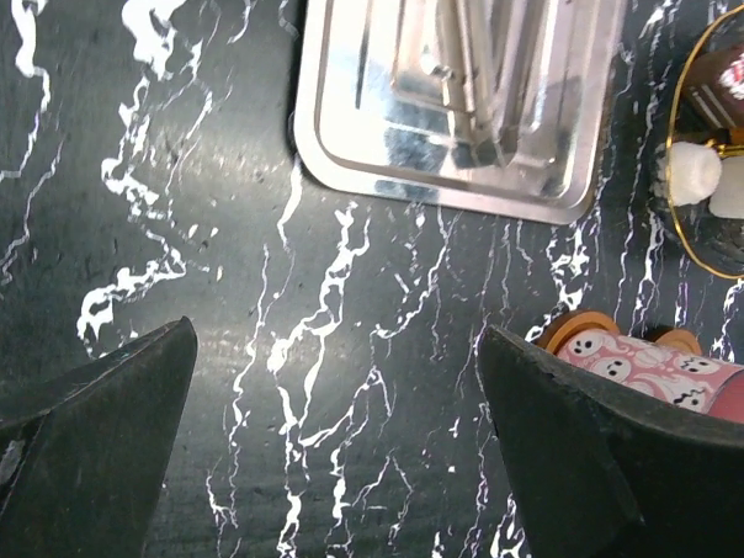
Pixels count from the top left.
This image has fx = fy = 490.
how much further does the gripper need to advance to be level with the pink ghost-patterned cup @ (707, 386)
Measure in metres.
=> 0.056m
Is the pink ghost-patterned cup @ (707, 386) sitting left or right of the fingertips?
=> right
